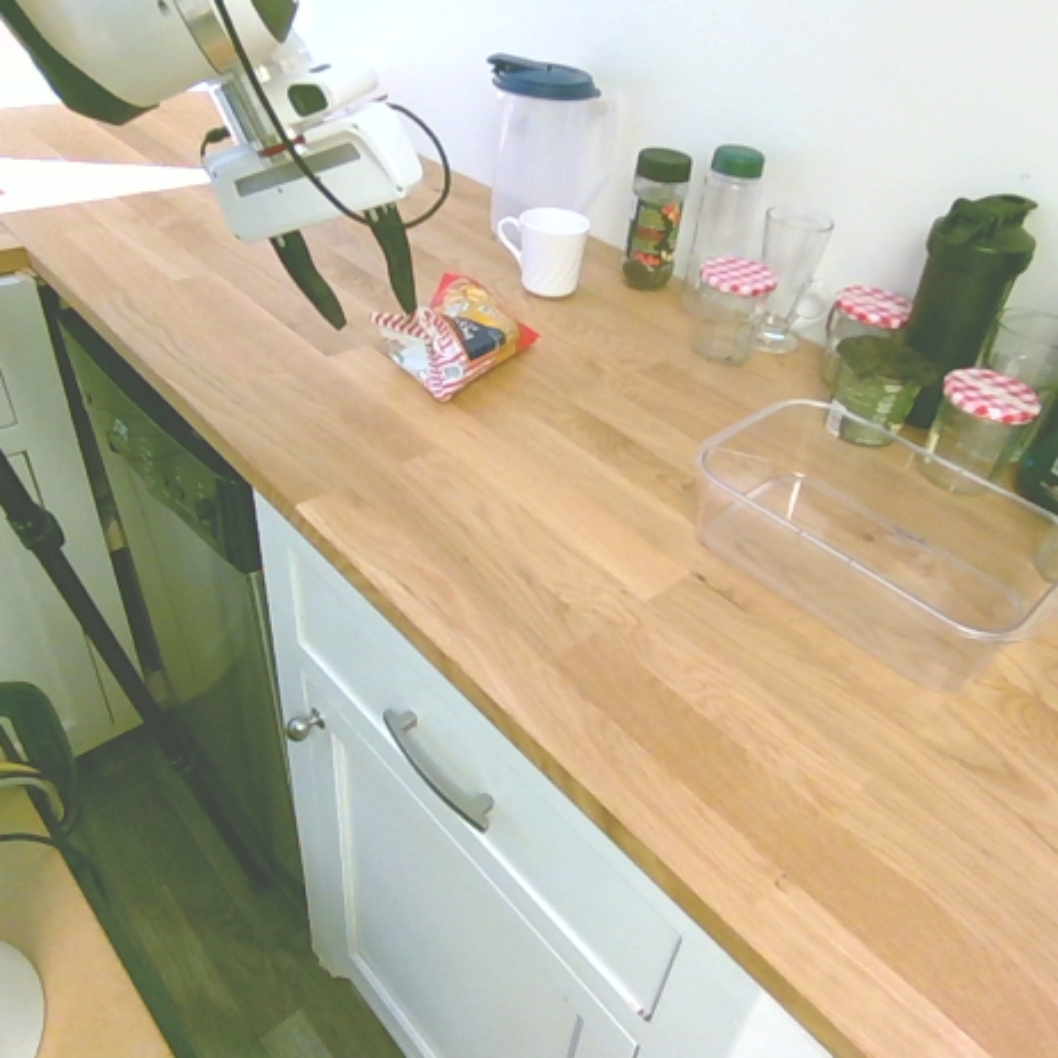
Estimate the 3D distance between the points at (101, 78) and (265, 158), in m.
0.15
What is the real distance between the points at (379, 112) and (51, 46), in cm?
23.2
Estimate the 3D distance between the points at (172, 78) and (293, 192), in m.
0.15
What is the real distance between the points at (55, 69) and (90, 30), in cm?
3.4
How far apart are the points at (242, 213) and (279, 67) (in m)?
0.14
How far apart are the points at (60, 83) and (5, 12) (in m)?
0.07
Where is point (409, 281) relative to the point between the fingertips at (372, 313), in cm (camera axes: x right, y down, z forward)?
3.9, -2.1, -3.2
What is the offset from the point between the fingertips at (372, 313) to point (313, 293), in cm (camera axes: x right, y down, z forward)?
-5.5, -1.9, -0.2
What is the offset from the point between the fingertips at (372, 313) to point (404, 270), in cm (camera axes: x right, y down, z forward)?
3.6, -2.9, -4.0
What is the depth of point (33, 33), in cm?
54.6
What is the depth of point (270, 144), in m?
0.72
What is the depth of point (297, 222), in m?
0.78
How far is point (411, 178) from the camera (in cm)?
72.7
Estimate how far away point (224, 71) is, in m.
0.63
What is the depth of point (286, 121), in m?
0.70
